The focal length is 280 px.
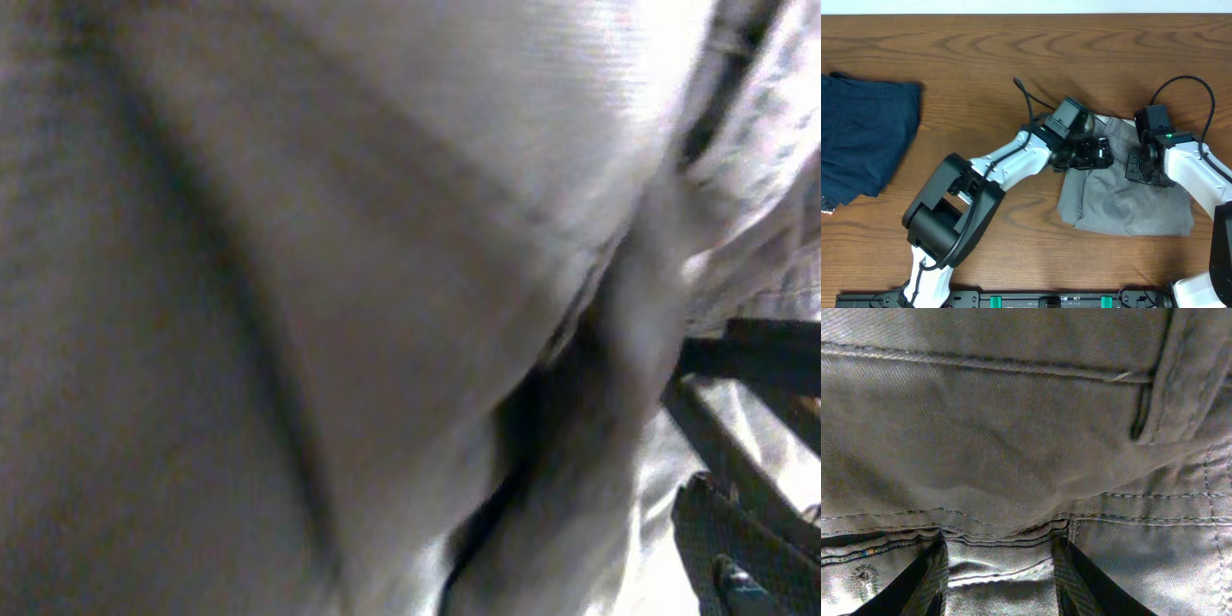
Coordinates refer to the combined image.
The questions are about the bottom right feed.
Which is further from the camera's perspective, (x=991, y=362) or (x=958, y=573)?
(x=958, y=573)

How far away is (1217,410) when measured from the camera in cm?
8.6

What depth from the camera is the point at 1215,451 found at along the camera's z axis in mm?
100

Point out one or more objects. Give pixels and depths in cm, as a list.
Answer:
- grey shorts (1001,436): 7.8 cm

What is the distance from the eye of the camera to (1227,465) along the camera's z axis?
0.101 metres

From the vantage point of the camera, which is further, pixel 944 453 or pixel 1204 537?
pixel 1204 537

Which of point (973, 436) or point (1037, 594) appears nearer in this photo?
point (973, 436)

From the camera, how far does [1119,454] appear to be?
86mm

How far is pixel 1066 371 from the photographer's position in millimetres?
72

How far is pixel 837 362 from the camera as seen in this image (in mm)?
61

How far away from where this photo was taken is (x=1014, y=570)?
0.100 metres

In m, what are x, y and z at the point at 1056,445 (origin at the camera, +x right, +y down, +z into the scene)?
(0.008, -0.005, 0.081)

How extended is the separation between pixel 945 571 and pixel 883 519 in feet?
0.088

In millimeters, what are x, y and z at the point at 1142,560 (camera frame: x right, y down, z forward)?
(43, 37, 109)

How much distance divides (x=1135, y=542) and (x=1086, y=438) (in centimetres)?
5.0

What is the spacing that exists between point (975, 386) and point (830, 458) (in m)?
0.045

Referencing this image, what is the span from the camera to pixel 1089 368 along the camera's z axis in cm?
7.3
